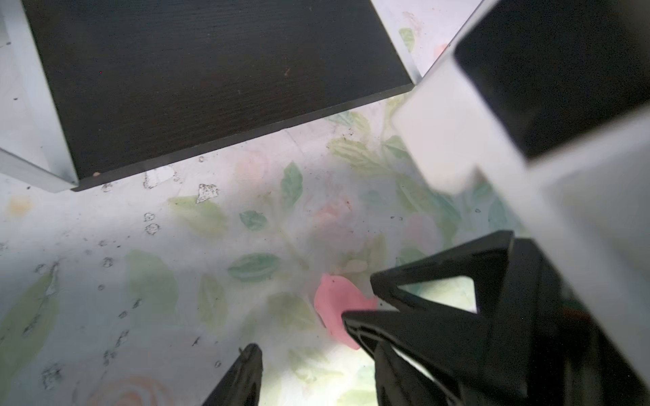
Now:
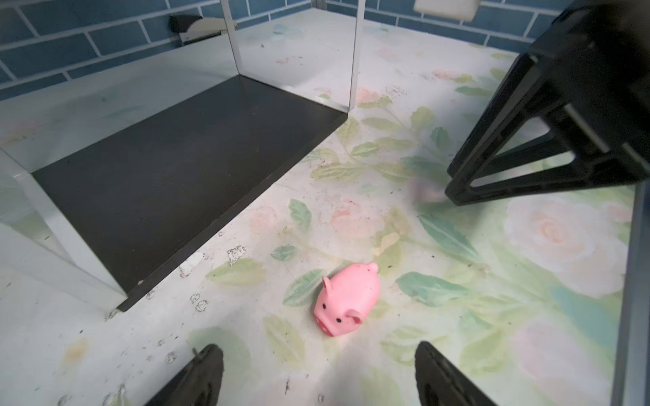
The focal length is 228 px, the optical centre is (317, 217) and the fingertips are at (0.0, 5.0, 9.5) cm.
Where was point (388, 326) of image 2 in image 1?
[303, 341]
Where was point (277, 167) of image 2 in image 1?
[296, 115]
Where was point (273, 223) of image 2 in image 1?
[259, 180]
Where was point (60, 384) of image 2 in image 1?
[1, 230]
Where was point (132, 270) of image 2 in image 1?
[92, 155]
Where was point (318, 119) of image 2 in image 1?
[378, 72]
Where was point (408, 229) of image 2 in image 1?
[379, 265]
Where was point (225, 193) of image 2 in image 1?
[224, 115]
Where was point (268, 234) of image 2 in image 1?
[249, 190]
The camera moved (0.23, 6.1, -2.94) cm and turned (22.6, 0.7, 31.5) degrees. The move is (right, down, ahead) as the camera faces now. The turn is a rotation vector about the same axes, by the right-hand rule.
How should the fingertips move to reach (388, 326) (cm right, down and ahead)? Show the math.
In image 1: (303, 341)
Lens distortion: small
Without the rotation = (303, 341) rotated by (-22.6, -0.7, -31.5) degrees = (418, 477)
Parallax in y = 477 − 326 = 151 px
Pixels from centre = 477 − 217 = 260 px
Depth = (focal length × move down − pixels from centre × move ahead) / parallax = (228 × 6.1 − 260 × (-2.94)) / 151 = (1390.8 − (-764.4)) / 151 = 2155.2 / 151 = 14.3 cm
Right of the camera ≈ 4.4 cm
Down from the camera ≈ 6.4 cm
From the fingertips = (right, down, depth) − fingertips = (4.4, 6.4, 14.3) − (0.0, 5.0, 9.5) = (4.4, 1.4, 4.8) cm
Would the fingertips close on that exact spot? no
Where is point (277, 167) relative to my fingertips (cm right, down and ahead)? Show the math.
In image 1: (296, 115)
Lens distortion: small
Without the rotation = (296, 115) rotated by (-22.6, -0.7, -31.5) degrees = (272, 231)
Parallax in y = 231 − 167 = 64 px
Pixels from centre = 231 − 217 = 14 px
Depth = (focal length × move down − pixels from centre × move ahead) / parallax = (228 × 6.1 − 14 × (-2.94)) / 64 = (1390.8 − (-41.16)) / 64 = 1431.96 / 64 = 22.4 cm
Right of the camera ≈ -4.0 cm
Down from the camera ≈ -4.5 cm
From the fingertips = (right, down, depth) − fingertips = (-4.0, -4.5, 22.4) − (0.0, 5.0, 9.5) = (-4.0, -9.5, 12.9) cm
Would the fingertips close on that exact spot? no
